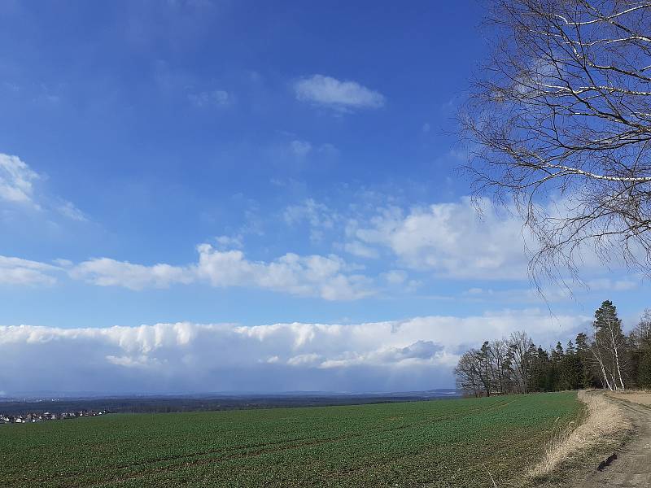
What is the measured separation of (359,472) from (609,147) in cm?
1449

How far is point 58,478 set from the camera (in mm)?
19578

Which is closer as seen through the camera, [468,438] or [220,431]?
[468,438]

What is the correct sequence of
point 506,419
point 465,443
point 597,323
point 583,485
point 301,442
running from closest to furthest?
point 583,485 → point 465,443 → point 301,442 → point 506,419 → point 597,323

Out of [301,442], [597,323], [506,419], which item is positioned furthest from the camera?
[597,323]

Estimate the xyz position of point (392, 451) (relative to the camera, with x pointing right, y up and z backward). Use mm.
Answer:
(3104, -9612, -21375)

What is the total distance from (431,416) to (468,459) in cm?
3222

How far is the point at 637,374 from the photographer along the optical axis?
3056 inches

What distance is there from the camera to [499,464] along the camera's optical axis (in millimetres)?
16172

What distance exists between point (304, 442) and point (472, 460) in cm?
1388

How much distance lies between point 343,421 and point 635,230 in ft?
149

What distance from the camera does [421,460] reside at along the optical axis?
1809 centimetres

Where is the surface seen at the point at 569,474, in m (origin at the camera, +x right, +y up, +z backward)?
(6.66, -6.30, -12.62)

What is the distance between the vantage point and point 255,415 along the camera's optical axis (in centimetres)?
6638

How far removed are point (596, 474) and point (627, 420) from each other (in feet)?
50.0

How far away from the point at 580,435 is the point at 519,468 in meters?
6.50

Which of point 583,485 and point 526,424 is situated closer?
point 583,485

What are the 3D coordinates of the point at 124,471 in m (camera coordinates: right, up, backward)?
(-8.90, -10.09, -20.52)

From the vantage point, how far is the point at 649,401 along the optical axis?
43312 mm

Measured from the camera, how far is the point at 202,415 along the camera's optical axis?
2781 inches

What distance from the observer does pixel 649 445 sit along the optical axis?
17547 millimetres

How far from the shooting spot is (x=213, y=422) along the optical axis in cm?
5181
